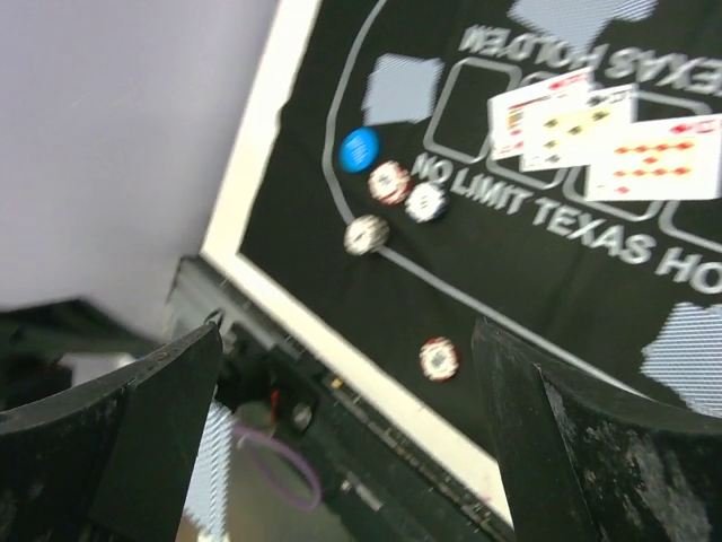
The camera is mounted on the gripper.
[INFO] the white chip at (x=437, y=356) physical width: 4.1 centimeters
[INFO] the blue button/the white chip at (x=437, y=356) farther from lens: the blue button
[INFO] the card deck at (x=666, y=158) z-depth: 34.0 centimeters
